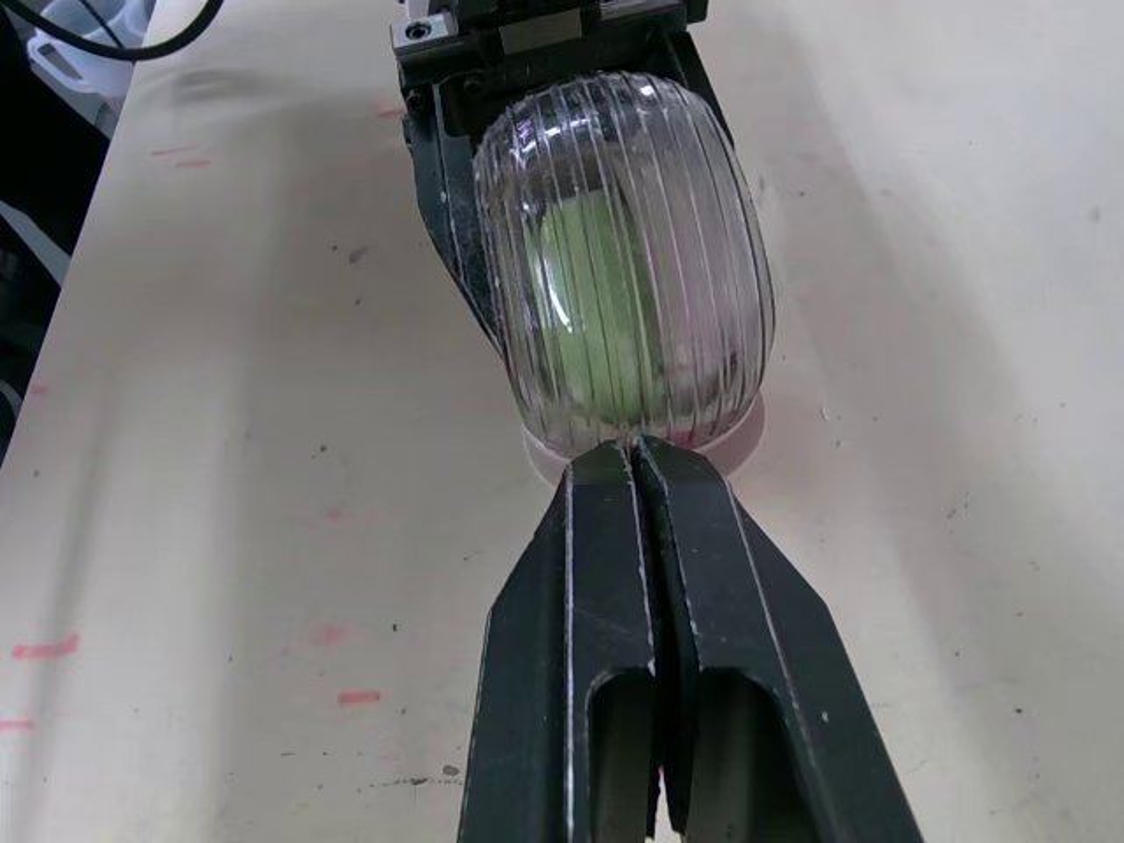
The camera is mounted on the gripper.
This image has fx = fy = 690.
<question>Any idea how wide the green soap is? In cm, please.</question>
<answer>1.9 centimetres</answer>
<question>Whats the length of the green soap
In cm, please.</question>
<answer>3.8 centimetres</answer>
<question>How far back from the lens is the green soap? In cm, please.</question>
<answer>11.1 centimetres</answer>
